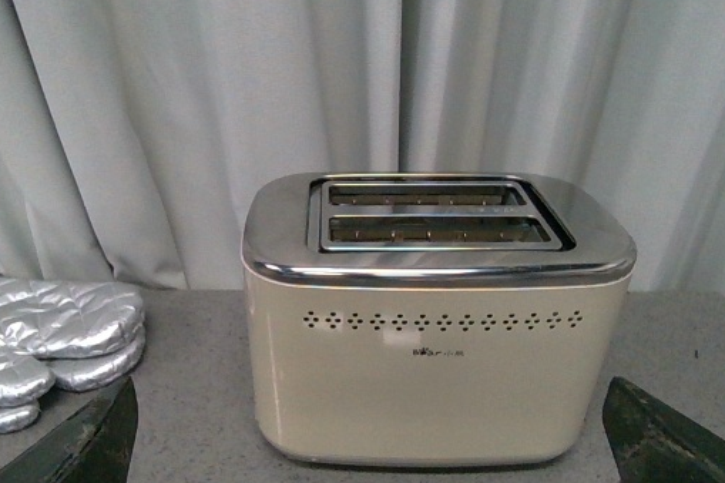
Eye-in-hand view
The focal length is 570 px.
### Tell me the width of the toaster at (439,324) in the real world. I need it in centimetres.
About 23 centimetres

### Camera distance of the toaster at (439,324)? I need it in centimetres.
About 34 centimetres

